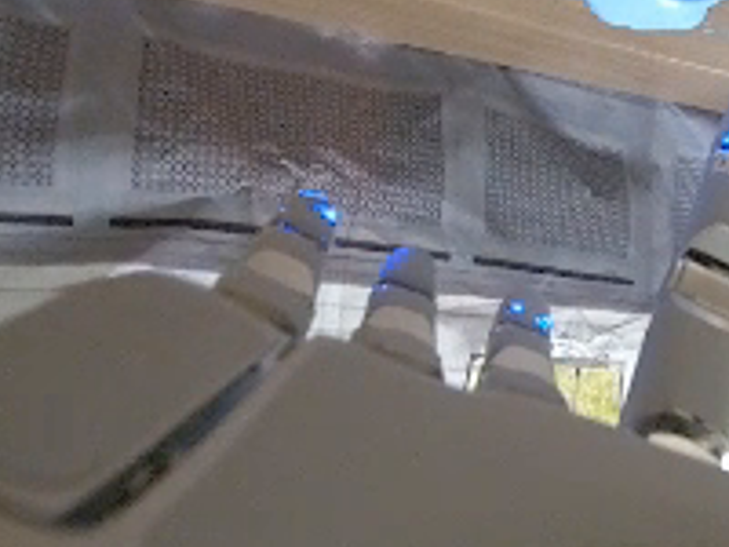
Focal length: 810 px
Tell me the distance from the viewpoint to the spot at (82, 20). Approximately 58.3 centimetres
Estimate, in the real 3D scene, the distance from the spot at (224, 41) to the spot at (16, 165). Approximately 14.3 centimetres
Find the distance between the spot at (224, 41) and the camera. Approximately 60.3 centimetres
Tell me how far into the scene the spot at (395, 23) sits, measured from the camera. Approximately 56.5 centimetres
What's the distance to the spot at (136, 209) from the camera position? Approximately 57.0 centimetres
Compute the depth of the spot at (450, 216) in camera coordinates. Approximately 63.0 centimetres
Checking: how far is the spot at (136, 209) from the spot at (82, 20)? Approximately 11.9 centimetres
